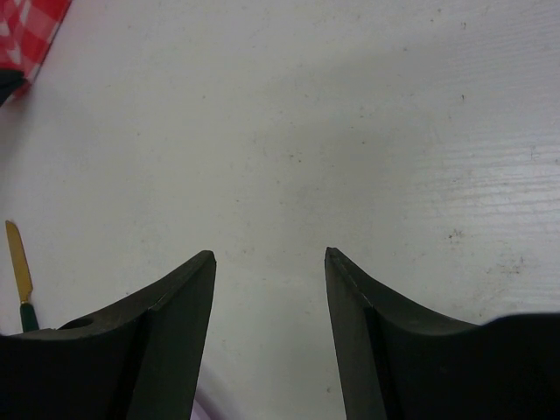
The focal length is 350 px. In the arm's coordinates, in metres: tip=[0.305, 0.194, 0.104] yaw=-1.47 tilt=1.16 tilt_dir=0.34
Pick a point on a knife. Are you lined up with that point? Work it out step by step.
Knife: at (28, 323)
Going straight down, the gripper lands at: (333, 267)
Error right in the image ~ -0.342 m
Error up in the image ~ -0.045 m
Image right, in the arm's axes = (cos(yaw), sin(yaw)) = (cos(-1.47), sin(-1.47)) = (0.101, -0.995)
Image up, in the arm's axes = (-sin(yaw), cos(yaw)) = (0.995, 0.101)
Move = error right * image right + error up * image up = -0.342 * (0.101, -0.995) + (-0.045) * (0.995, 0.101) = (-0.079, 0.336) m
New position = tip + move = (0.305, 0.194) + (-0.079, 0.336) = (0.226, 0.530) m
Distance to move = sqrt((-0.079)**2 + 0.336**2) = 0.345 m
Lined up (within 0.02 m)? 0.345 >= 0.02, so no
